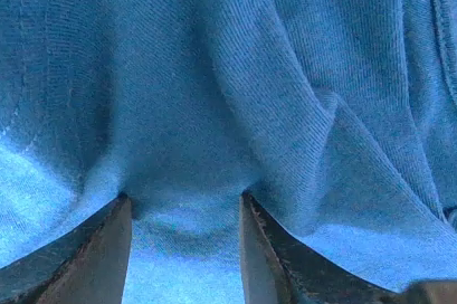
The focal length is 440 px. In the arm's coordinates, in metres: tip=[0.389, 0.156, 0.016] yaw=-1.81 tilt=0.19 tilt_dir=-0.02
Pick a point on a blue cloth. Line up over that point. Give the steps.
Blue cloth: at (51, 48)
Where the gripper would land: (183, 203)
Error right in the picture ≈ -0.036 m
Error up in the picture ≈ 0.052 m
Picture right, in the arm's axes = (cos(yaw), sin(yaw)) = (cos(-1.81), sin(-1.81)) = (-0.237, -0.972)
Picture up, in the arm's axes = (-sin(yaw), cos(yaw)) = (0.972, -0.237)
Move = error right × picture right + error up × picture up = -0.036 × (-0.237, -0.972) + 0.052 × (0.972, -0.237) = (0.059, 0.023) m
Target = tip + move = (0.389, 0.156) + (0.059, 0.023) = (0.448, 0.179) m
Distance to move = √(0.059² + 0.023²) = 0.063 m
Lined up to begin with (within 0.02 m)? 0.063 ≥ 0.02, so no
